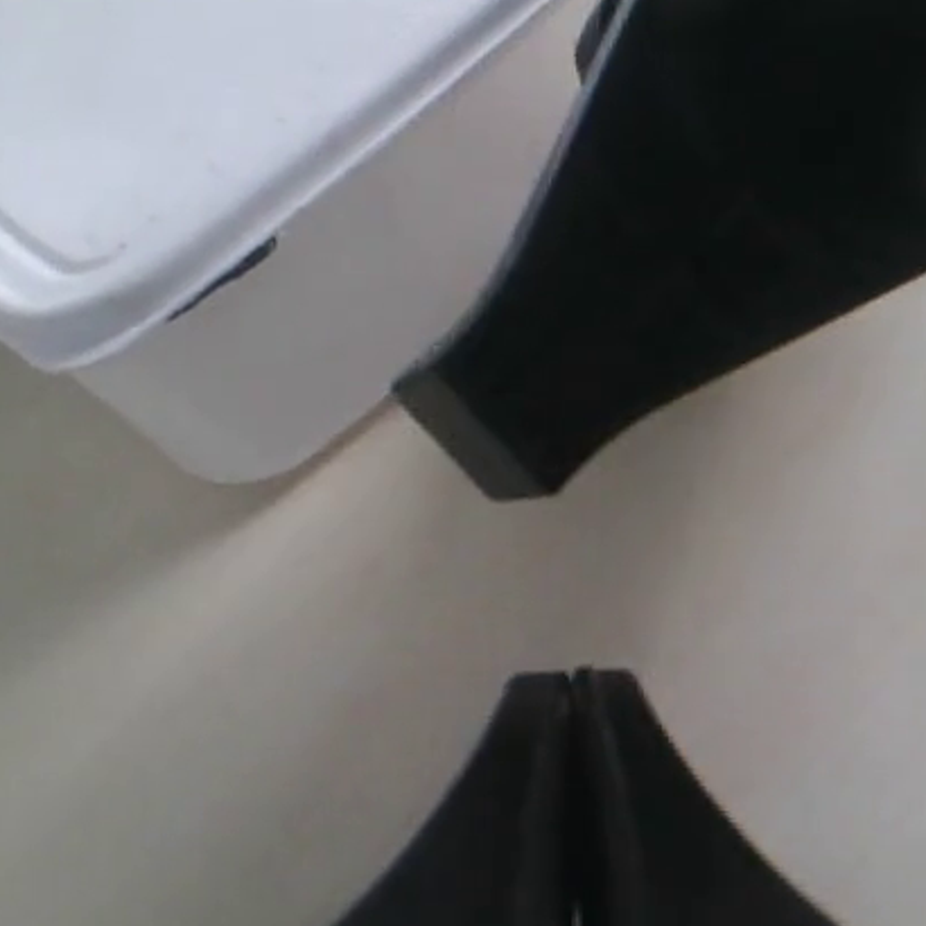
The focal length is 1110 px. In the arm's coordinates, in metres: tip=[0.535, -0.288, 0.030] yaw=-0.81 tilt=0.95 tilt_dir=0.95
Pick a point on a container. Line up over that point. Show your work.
Container: pixel (184, 102)
Going straight down, the gripper lands at: (665, 873)
Offset right in the picture ≈ -0.073 m
Offset up in the picture ≈ 0.128 m
Picture right, in the arm's axes = (cos(yaw), sin(yaw)) = (cos(-0.81), sin(-0.81)) = (0.689, -0.724)
Picture up, in the arm's axes = (-sin(yaw), cos(yaw)) = (0.724, 0.689)
Move = offset right * picture right + offset up * picture up = -0.073 * (0.689, -0.724) + 0.128 * (0.724, 0.689) = (0.042, 0.141) m
New position = tip + move = (0.535, -0.288) + (0.042, 0.141) = (0.577, -0.147) m
Distance to move = sqrt(0.042^2 + 0.141^2) = 0.147 m
Lined up to begin with (within 0.02 m)? 0.147 >= 0.02, so no
